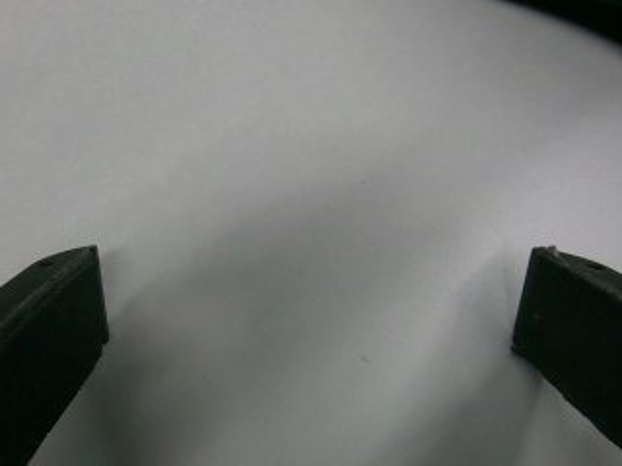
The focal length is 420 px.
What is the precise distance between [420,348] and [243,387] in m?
0.045

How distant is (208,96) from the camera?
0.447 ft

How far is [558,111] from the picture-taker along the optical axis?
5.64 inches

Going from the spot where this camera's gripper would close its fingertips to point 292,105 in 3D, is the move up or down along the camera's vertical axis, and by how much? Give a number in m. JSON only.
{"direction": "up", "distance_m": 0.049}

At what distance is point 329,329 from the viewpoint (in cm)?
10.8

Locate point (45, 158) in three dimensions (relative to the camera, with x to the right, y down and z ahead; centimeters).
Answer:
(-8.2, -2.3, 12.2)

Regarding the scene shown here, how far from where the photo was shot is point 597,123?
14.2cm

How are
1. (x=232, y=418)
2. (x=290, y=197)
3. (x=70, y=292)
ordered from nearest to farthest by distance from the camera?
(x=70, y=292), (x=232, y=418), (x=290, y=197)

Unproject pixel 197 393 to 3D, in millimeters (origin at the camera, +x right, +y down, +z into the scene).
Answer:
(-27, 39, 99)

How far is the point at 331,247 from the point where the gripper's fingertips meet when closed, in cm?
0.8

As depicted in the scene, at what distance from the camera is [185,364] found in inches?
4.00

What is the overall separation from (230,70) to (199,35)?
0.020 meters

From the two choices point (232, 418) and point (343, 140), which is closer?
point (232, 418)

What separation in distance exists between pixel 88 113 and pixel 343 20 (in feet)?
0.312

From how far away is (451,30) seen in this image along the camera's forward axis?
6.13 inches

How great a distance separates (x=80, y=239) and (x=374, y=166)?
88 millimetres

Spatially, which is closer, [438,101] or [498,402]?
[498,402]

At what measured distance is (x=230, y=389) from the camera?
0.100 m

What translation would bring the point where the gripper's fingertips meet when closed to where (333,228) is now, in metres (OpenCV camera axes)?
(0.007, -0.009, 0.006)

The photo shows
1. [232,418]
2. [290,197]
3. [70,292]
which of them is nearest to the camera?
[70,292]

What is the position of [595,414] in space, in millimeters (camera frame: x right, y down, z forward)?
(47, 30, 75)

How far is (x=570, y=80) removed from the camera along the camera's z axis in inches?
5.87

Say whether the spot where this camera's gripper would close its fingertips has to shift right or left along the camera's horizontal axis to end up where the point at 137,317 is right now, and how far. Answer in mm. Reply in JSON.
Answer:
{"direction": "left", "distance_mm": 44}

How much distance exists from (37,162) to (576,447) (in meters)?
0.157

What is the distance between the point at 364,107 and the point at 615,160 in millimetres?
77

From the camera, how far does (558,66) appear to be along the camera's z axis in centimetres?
15.1

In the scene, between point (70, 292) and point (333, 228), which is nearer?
point (70, 292)
